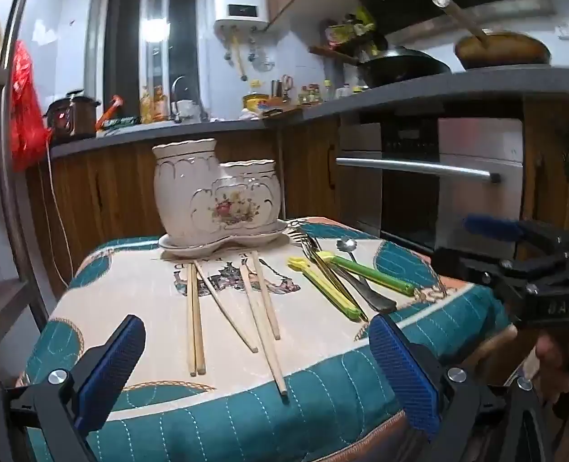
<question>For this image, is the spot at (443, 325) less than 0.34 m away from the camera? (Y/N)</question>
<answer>Y.</answer>
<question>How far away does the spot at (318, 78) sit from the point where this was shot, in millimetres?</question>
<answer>Roughly 1574 mm.</answer>
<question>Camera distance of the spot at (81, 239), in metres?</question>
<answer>Roughly 1.001 m.</answer>
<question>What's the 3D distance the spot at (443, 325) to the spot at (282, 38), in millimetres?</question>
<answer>Roughly 1924 mm.</answer>
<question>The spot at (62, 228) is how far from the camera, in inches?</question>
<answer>Roughly 37.5 in.</answer>
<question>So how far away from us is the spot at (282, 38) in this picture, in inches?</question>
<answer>Roughly 60.7 in.</answer>
